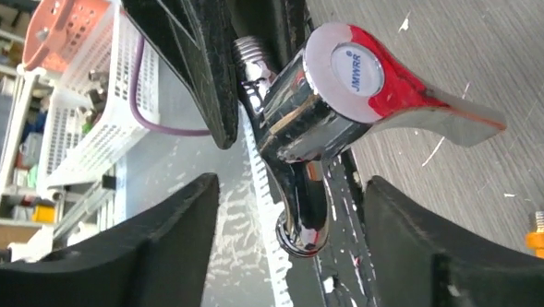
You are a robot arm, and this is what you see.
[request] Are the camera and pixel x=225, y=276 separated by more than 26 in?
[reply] no
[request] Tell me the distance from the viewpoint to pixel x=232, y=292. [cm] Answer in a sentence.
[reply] From the lens, pixel x=232, y=292 is about 47.7 cm away.
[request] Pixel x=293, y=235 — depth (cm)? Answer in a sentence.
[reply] The range from the camera to pixel x=293, y=235 is 13.2 cm.
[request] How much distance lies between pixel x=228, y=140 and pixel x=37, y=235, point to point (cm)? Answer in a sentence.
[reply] The vector from pixel x=228, y=140 to pixel x=37, y=235 has a length of 98.4 cm.
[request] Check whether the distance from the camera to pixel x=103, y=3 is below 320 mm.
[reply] no
